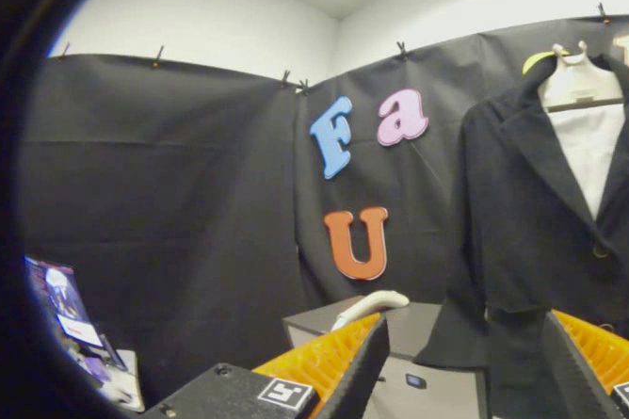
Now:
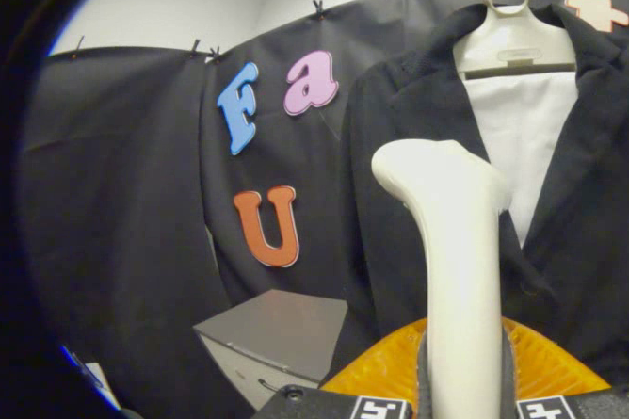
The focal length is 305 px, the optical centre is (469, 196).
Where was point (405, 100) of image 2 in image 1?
[509, 127]
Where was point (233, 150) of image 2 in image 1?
[327, 174]
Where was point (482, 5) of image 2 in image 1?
[554, 56]
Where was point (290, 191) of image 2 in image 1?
[382, 211]
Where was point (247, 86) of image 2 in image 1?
[340, 117]
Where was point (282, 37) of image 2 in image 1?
[370, 74]
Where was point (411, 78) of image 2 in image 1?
[513, 112]
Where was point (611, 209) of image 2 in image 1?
out of view
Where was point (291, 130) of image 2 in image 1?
[384, 158]
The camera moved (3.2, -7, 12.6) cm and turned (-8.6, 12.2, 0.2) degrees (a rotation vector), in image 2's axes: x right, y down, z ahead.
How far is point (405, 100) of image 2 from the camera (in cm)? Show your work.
Same point in image 1: (509, 127)
Lens distortion: too large to triangulate
Depth by eye: about 26.4 cm
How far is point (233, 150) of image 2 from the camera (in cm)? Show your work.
Same point in image 1: (327, 174)
Lens distortion: too large to triangulate
Depth by eye: about 79.3 cm
